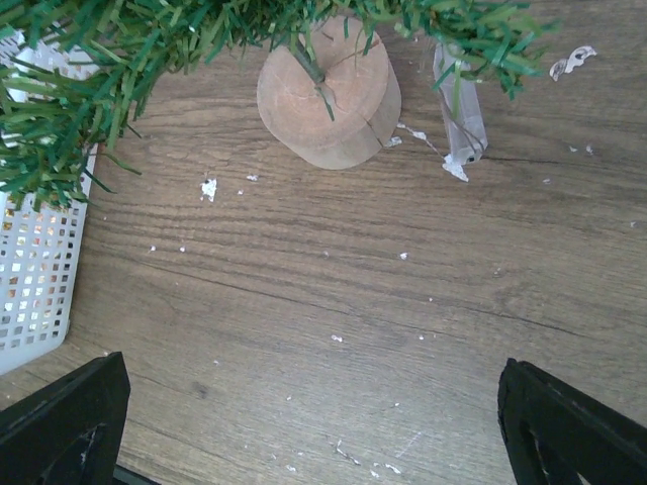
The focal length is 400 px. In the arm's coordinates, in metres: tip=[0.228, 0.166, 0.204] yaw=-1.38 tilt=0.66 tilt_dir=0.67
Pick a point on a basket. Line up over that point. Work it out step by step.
Basket: pixel (38, 241)
Where the gripper would land: (421, 328)
Gap right in the image ≈ -0.303 m
Gap up in the image ≈ 0.065 m
Image right, in the arm's axes = (cos(yaw), sin(yaw)) = (cos(-1.38), sin(-1.38)) = (0.190, -0.982)
Image up, in the arm's axes = (-sin(yaw), cos(yaw)) = (0.982, 0.190)
Move = gap right · image right + gap up · image up = -0.303 · (0.190, -0.982) + 0.065 · (0.982, 0.190) = (0.006, 0.310) m
Goal = tip + move = (0.228, 0.166) + (0.006, 0.310) = (0.234, 0.476) m
Length of the move = √(0.006² + 0.310²) = 0.310 m
Lined up already (within 0.02 m)? 0.310 ≥ 0.02, so no
